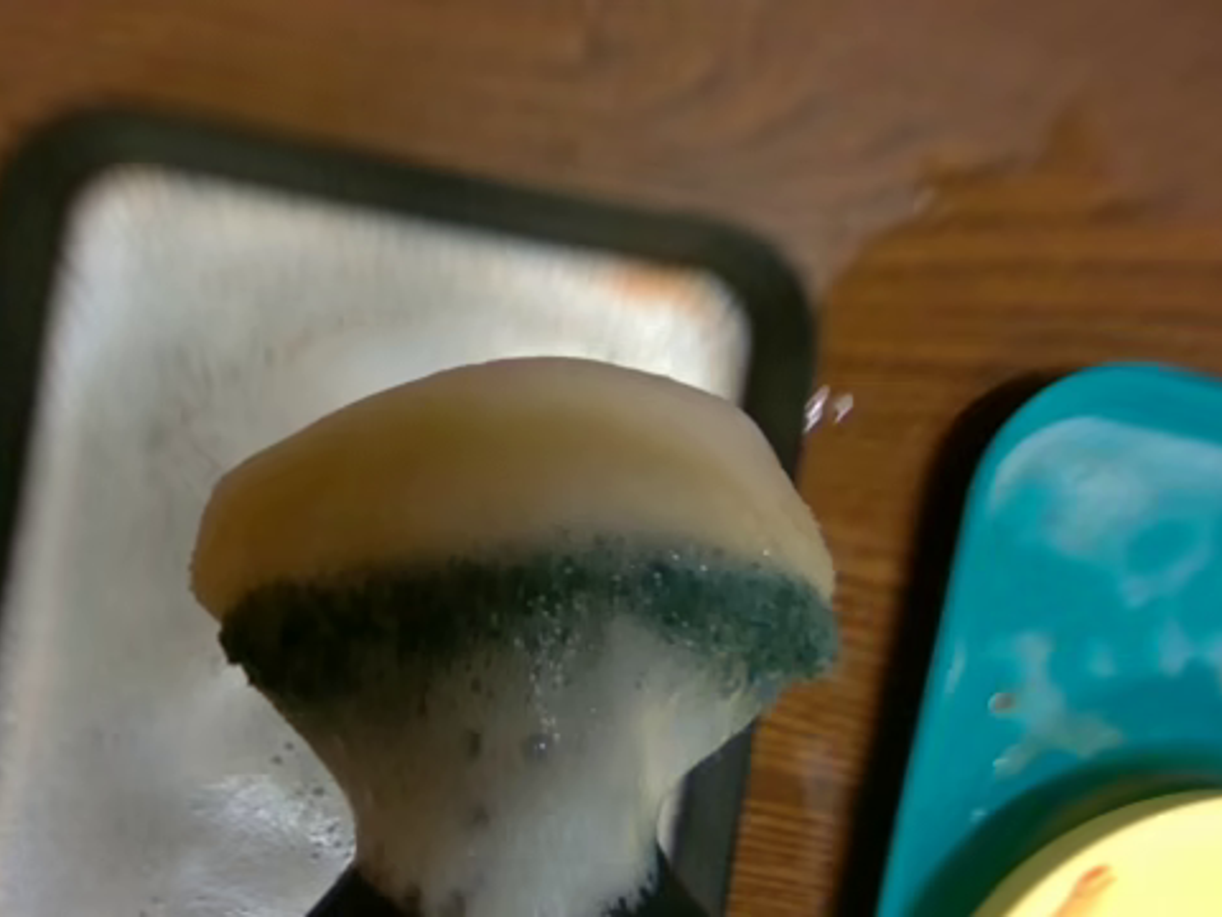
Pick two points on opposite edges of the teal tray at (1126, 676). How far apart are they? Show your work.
Actual span ~ 12.8 cm
Opposite edges: (1099, 370), (1099, 811)
Span in pixels = 811 - 370 = 441 px
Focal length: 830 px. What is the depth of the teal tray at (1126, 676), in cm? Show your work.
Depth = focal length * actual span / span in pixels = 830 * 12.8 / 441 = 24.1 cm
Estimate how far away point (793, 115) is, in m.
0.23
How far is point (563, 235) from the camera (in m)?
0.21
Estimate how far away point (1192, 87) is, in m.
0.25
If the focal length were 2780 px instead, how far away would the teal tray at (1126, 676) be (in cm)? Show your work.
Depth = focal length * actual span / span in pixels = 2780 * 12.8 / 441 = 80.7 cm
